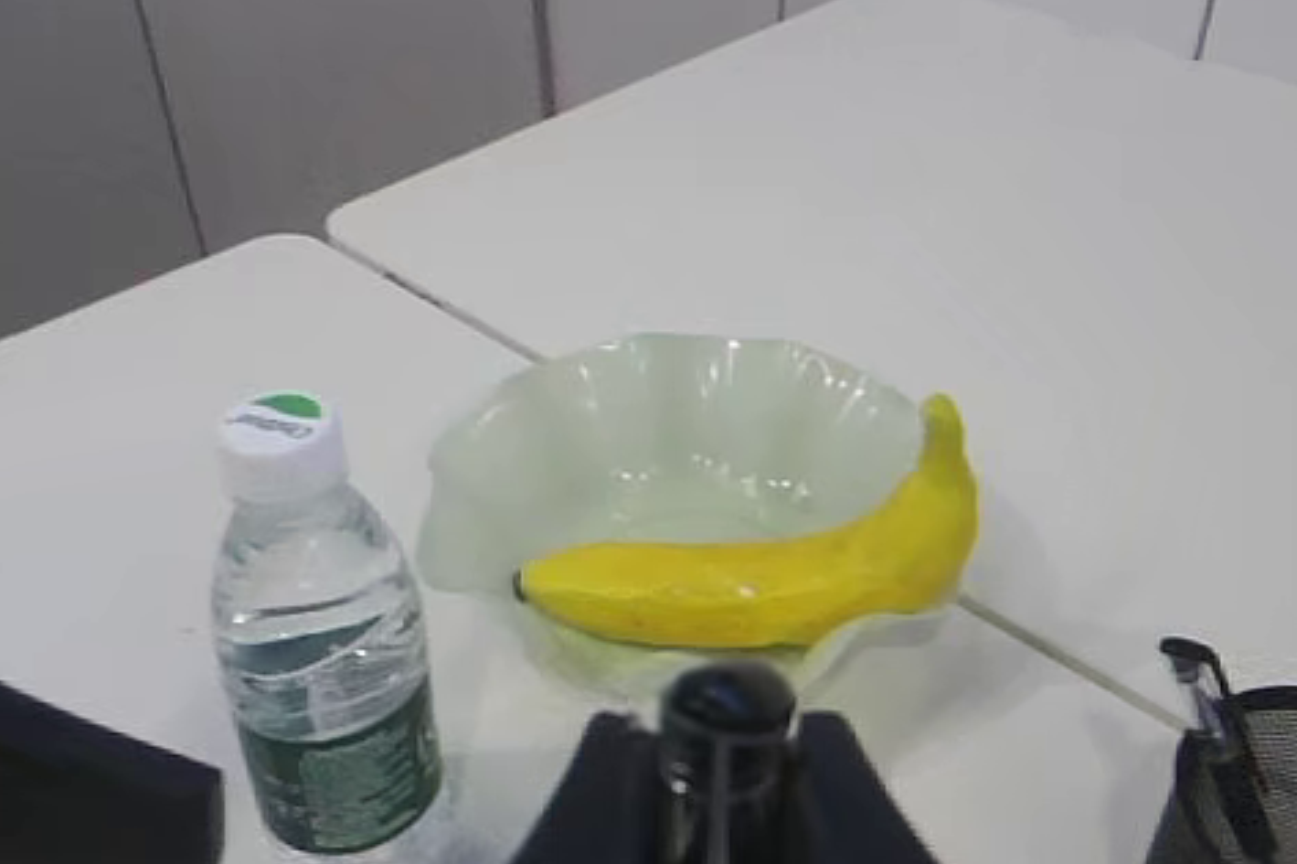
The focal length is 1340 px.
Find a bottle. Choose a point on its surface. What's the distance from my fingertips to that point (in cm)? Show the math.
Where the fingertips would meet: pixel (707, 751), depth ≈ 12.1 cm
Bottle: pixel (316, 610), depth ≈ 38.3 cm
Forward = object depth - fingertip depth = 38.3 - 12.1 = 26.2 cm
Right of the fingertips ≈ -11.3 cm
Down from the fingertips ≈ 1.5 cm
Distance = √(forward² + right² + down²) = √(26.2² + (-11.3)² + 1.5²) = 28.6 cm
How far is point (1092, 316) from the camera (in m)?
0.744
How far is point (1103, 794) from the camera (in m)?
0.486
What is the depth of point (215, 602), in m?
0.387
